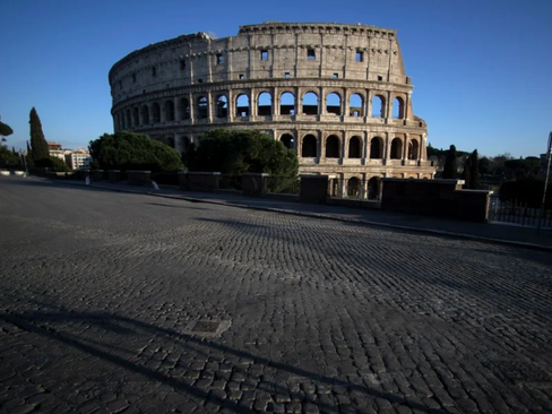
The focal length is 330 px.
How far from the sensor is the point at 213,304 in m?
4.23

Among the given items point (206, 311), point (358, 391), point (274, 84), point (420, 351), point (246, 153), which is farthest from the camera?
point (274, 84)

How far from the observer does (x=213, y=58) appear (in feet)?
144

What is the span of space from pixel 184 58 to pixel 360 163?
2703 centimetres

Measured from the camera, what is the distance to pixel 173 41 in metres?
46.3

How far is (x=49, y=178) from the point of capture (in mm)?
39493

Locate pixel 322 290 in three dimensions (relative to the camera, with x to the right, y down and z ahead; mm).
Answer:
(709, 1241, 4816)

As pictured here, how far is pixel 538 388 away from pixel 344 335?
171 cm

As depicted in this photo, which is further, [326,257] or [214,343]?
[326,257]

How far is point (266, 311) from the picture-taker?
13.3ft

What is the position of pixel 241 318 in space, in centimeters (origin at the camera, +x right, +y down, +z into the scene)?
(-40, 132, 385)

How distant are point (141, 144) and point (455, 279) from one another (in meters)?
31.2

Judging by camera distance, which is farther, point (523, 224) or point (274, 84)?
point (274, 84)

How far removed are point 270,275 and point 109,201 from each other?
523 inches

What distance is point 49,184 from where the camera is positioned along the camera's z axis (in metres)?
27.3

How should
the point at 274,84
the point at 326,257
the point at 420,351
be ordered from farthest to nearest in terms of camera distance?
the point at 274,84 > the point at 326,257 > the point at 420,351

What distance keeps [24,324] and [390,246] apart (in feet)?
23.2

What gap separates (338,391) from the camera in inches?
100

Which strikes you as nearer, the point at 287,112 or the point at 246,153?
the point at 246,153

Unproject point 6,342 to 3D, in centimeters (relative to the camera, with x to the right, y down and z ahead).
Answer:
(-260, 132, 328)

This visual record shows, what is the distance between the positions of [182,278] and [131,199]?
1384cm

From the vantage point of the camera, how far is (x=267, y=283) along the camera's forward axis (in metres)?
5.10

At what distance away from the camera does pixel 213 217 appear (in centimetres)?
1219
